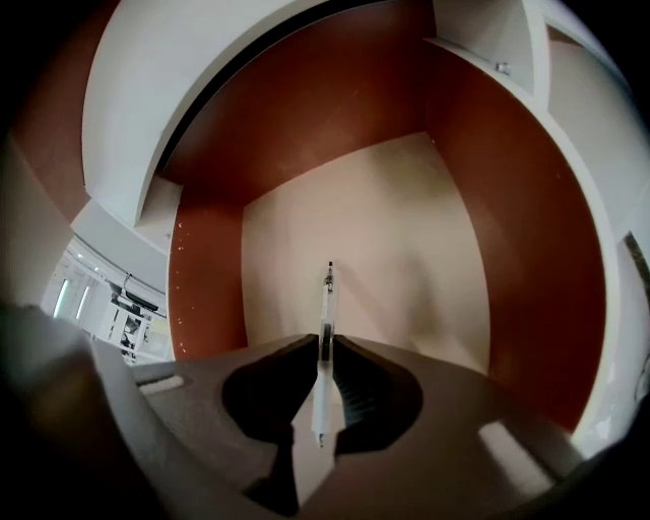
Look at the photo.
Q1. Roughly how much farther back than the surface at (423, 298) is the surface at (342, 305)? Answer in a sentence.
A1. The extra depth of the surface at (342, 305) over the surface at (423, 298) is 0.026 meters.

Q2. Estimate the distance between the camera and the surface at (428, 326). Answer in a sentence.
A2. The range from the camera to the surface at (428, 326) is 0.113 meters.

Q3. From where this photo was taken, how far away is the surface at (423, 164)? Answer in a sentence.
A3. The surface at (423, 164) appears at a camera distance of 0.121 meters.

